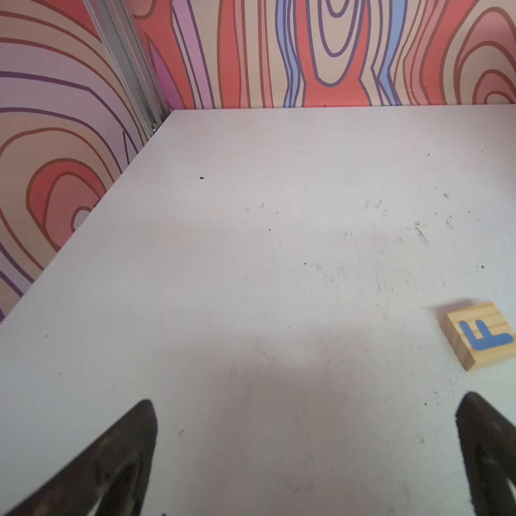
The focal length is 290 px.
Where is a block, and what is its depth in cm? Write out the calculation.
Location: (481, 337)
Edges: (454, 350), (505, 320)
Size in the image = √((505 − 454)² + (350 − 320)²) = 59 px
Actual size ≈ 3.3 cm
Distance = focal length × actual size / size in the image = 290 × 3.3 / 59 = 16.2 cm
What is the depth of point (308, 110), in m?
0.37
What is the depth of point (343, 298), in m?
0.20
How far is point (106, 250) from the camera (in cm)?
24.6
